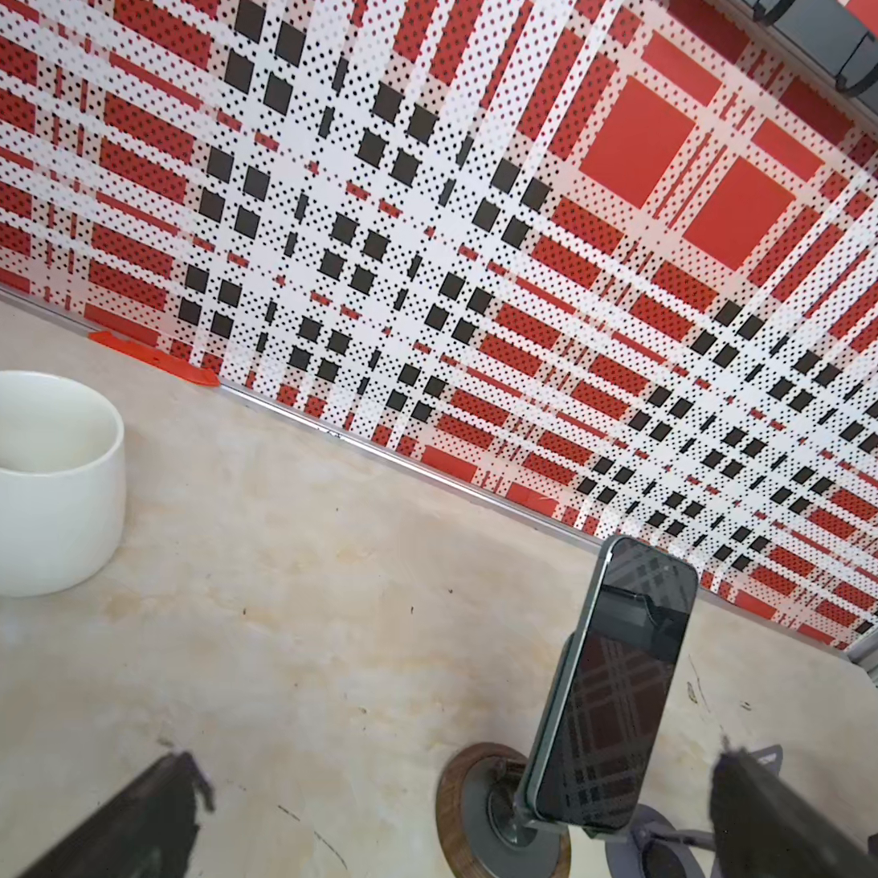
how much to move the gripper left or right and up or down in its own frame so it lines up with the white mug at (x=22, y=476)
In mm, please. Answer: 202 mm left, 27 mm down.
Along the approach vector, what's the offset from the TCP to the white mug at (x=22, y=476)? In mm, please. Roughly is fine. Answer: 165 mm.
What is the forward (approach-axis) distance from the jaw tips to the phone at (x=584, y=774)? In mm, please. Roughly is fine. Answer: 127 mm.
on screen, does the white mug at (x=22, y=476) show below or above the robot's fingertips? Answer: Above.
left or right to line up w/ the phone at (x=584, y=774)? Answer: Right.
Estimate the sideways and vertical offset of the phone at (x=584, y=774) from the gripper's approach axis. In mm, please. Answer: 71 mm right, 174 mm down.
